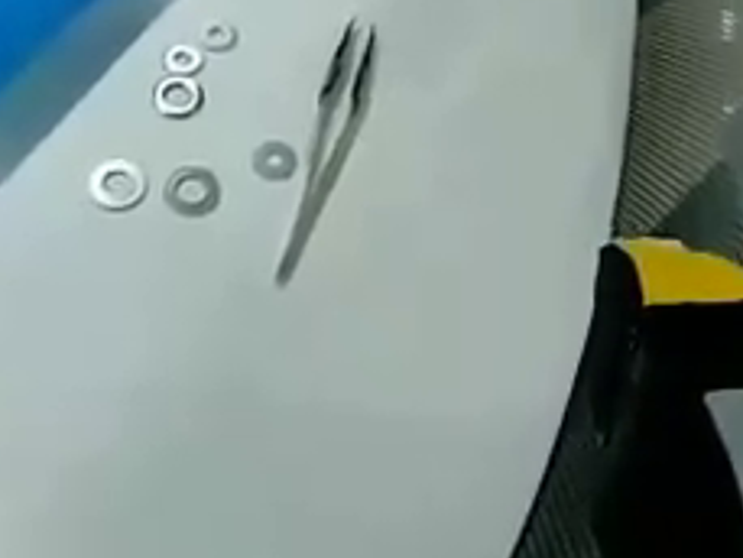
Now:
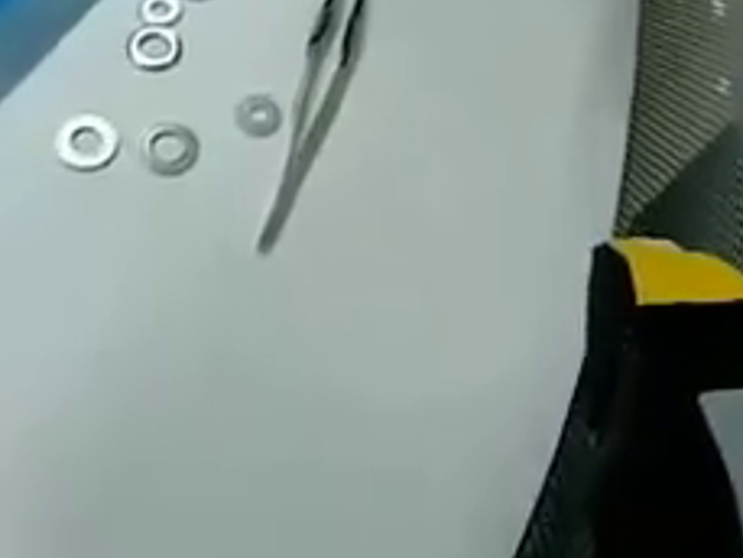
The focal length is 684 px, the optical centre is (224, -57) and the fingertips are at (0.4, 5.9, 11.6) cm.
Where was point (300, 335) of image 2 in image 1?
[313, 362]
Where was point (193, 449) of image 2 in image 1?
[213, 465]
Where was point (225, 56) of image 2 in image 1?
[244, 105]
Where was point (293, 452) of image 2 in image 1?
[306, 468]
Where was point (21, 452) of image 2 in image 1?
[51, 468]
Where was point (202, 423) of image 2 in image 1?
[223, 441]
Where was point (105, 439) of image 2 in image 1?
[132, 456]
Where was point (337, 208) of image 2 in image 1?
[350, 246]
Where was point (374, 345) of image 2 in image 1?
[381, 371]
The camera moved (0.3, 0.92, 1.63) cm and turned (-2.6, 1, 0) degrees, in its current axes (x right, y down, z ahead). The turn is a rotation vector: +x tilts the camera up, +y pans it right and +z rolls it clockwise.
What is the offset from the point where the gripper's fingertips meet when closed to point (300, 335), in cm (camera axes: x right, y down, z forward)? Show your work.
Same point in image 1: (313, 362)
Lens distortion: too large to triangulate
Depth ~ 17.0 cm
Right of the camera ~ 2.1 cm
Down from the camera ~ 11.1 cm
From the fingertips = (right, down, depth) - fingertips = (2.1, 11.1, 17.0) - (0.4, 5.9, 11.6) = (1.7, 5.2, 5.4) cm
Is that point where the fingertips would close? no
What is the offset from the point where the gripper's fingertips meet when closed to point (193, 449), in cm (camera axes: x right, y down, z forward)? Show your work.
Same point in image 1: (213, 465)
Lens distortion: too large to triangulate
Depth ~ 14.4 cm
Right of the camera ~ -0.8 cm
Down from the camera ~ 13.3 cm
From the fingertips = (right, down, depth) - fingertips = (-0.8, 13.3, 14.4) - (0.4, 5.9, 11.6) = (-1.2, 7.4, 2.8) cm
Is that point where the fingertips would close? no
